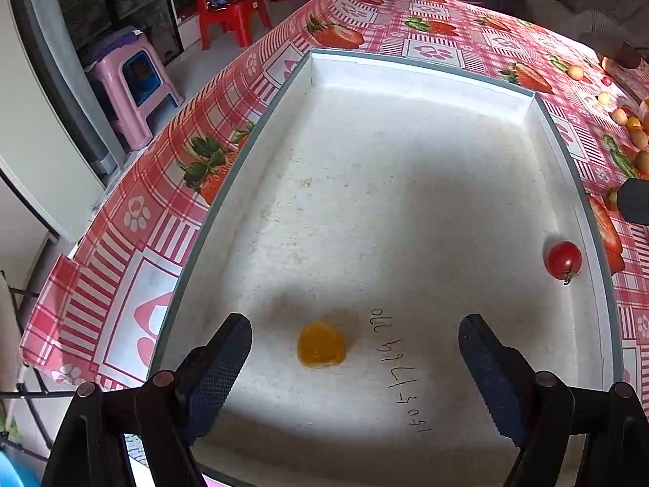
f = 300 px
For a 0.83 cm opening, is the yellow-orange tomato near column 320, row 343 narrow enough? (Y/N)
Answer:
N
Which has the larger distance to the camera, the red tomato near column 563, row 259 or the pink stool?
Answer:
the pink stool
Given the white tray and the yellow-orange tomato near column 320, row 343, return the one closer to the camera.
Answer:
the yellow-orange tomato
